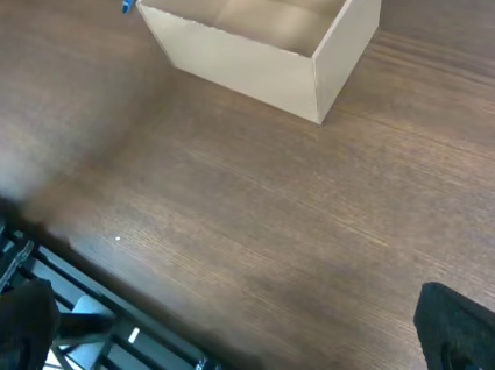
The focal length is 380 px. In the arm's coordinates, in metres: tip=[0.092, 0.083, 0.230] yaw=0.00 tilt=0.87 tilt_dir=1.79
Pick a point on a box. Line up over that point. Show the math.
Box: pixel (260, 16)
Going straight down, the gripper lands at: (311, 316)
Offset right in the image ≈ -0.040 m
Offset up in the image ≈ 0.333 m
Image right, in the arm's axes = (cos(yaw), sin(yaw)) = (cos(0.00), sin(0.00)) = (1.000, 0.000)
Image up, in the arm's axes = (-sin(yaw), cos(yaw)) = (0.000, 1.000)
Move = offset right * image right + offset up * image up = -0.040 * (1.000, 0.000) + 0.333 * (0.000, 1.000) = (-0.040, 0.333) m
Goal = tip + move = (0.092, 0.083) + (-0.040, 0.333) = (0.052, 0.416) m
Distance to move = sqrt((-0.040)^2 + 0.333^2) = 0.335 m
Lined up already (within 0.02 m)? 0.335 >= 0.02, so no
